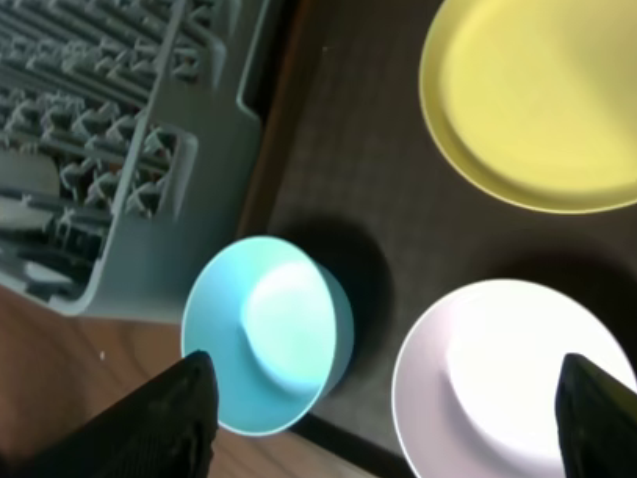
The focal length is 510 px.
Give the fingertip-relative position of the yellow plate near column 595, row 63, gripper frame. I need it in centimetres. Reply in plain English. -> 13 centimeters to the right, 3 centimeters up and 24 centimeters forward in the hand's frame.
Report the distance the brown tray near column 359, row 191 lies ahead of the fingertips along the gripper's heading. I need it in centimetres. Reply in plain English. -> About 26 centimeters along the axis.
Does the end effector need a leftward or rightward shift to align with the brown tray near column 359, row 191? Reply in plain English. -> I'm going with left.
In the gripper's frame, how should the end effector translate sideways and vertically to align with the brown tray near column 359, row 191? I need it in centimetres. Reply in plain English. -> To line the gripper up with the brown tray near column 359, row 191 in its own frame, it should move 2 centimeters to the left and 6 centimeters down.
